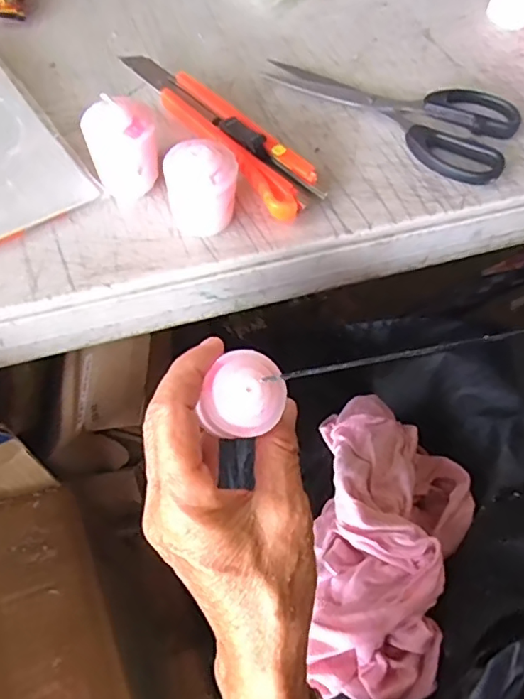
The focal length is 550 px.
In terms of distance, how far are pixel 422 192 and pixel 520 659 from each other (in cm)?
25.5

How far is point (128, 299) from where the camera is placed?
0.997ft

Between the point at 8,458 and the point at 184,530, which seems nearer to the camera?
the point at 184,530

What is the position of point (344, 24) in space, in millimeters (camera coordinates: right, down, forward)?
(63, -248, 419)

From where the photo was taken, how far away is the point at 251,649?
218 millimetres

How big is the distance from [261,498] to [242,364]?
0.190 ft

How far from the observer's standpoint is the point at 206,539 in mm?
217

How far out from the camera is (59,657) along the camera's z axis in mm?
406

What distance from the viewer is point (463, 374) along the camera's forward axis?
476 mm

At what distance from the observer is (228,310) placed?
0.338 m

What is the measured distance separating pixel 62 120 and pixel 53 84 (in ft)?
0.133

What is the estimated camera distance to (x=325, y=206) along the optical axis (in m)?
0.326

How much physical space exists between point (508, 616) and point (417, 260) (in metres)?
0.217

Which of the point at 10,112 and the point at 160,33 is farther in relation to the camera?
the point at 160,33

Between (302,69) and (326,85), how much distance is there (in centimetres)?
2.6

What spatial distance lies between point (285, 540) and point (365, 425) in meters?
0.207

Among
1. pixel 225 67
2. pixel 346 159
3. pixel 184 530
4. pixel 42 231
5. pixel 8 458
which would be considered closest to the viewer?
pixel 184 530

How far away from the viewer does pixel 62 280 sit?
0.966 feet

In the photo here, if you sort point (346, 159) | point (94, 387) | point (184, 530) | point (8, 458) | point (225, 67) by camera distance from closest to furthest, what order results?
point (184, 530)
point (346, 159)
point (225, 67)
point (8, 458)
point (94, 387)

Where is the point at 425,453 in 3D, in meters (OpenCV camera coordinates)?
(0.139, 0.088, 0.469)

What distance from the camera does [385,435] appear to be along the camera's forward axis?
0.419 meters

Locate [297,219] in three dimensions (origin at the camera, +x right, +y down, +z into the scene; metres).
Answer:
(0.021, -0.076, 0.323)

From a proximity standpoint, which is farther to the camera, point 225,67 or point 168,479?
point 225,67
